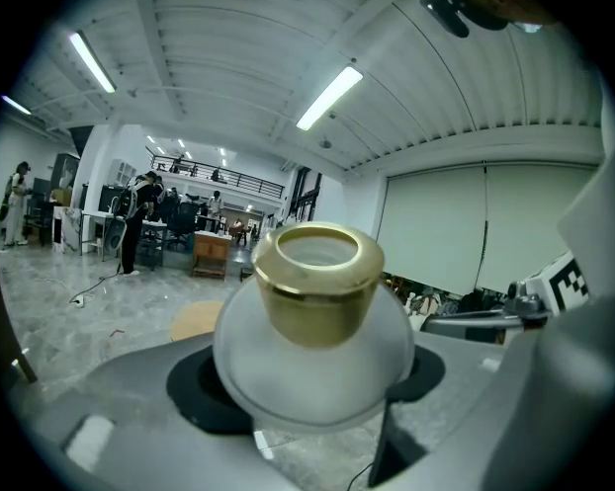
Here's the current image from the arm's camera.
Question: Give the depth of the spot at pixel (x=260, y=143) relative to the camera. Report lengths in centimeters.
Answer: 238.3

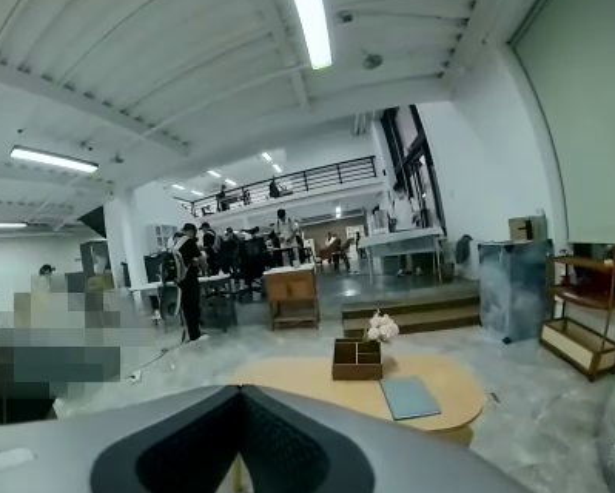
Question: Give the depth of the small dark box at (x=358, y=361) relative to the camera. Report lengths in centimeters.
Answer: 86.2

